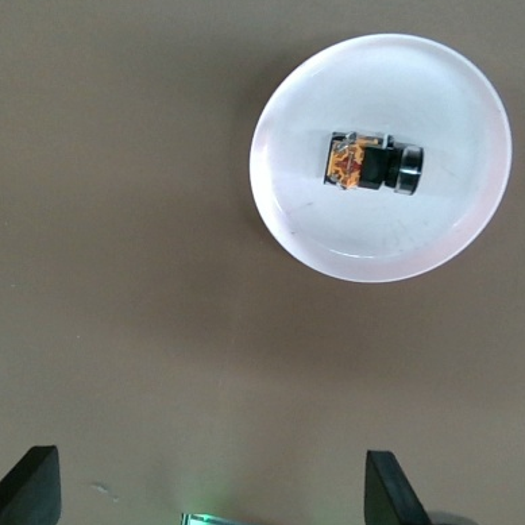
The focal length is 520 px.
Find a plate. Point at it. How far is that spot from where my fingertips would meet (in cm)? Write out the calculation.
Where the fingertips would meet: at (217, 463), depth ≈ 16.4 cm
Plate: at (405, 88), depth ≈ 35.9 cm
Ahead = object depth - fingertip depth = 35.9 - 16.4 = 19.5 cm
Right of the fingertips ≈ 11.7 cm
Down from the fingertips ≈ -18.8 cm
Straight-line distance = √(ahead² + right² + down²) = √(19.5² + 11.7² + (-18.8)²) = 29.5 cm
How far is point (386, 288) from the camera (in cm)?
44.1
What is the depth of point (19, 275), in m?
0.486
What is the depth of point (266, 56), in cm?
36.7
